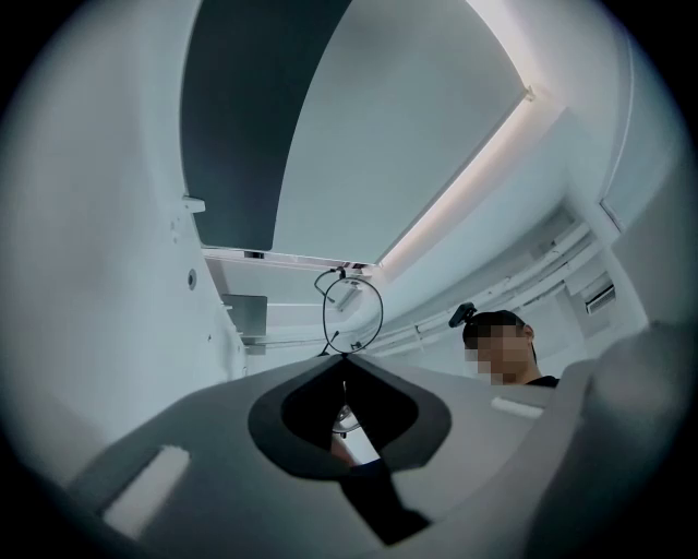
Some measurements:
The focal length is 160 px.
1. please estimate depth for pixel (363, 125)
39.9 cm.
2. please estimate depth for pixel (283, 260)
99.8 cm.
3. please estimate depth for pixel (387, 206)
71.7 cm.
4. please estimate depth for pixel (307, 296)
137.0 cm.
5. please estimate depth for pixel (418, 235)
90.5 cm.
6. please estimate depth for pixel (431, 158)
52.8 cm.
